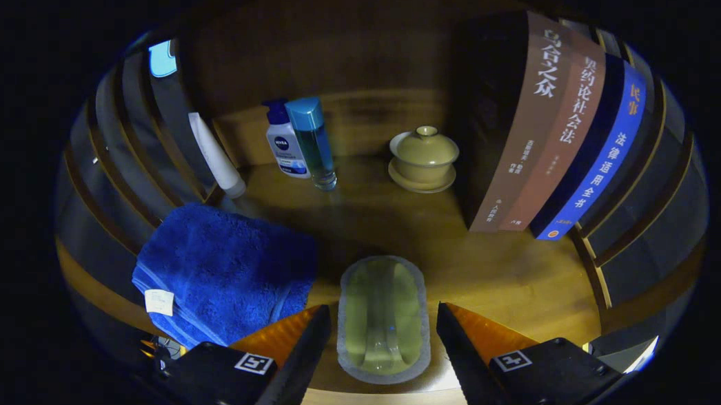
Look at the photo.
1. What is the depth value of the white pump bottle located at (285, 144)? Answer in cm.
27.6 centimeters.
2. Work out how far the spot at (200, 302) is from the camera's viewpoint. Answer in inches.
5.4 inches.
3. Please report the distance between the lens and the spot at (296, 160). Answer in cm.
29.6 centimeters.
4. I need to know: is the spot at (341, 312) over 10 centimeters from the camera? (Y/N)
Y.
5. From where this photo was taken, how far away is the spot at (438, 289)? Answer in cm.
18.4 centimeters.
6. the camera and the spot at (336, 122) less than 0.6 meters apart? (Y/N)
Y.
